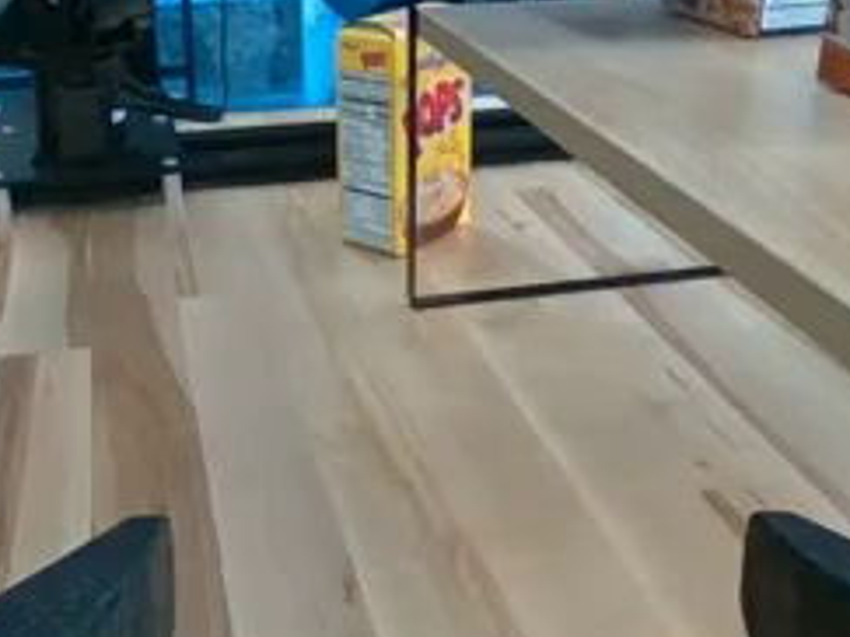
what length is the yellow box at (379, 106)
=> It's about 126 millimetres long.
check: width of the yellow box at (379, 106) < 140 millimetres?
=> yes
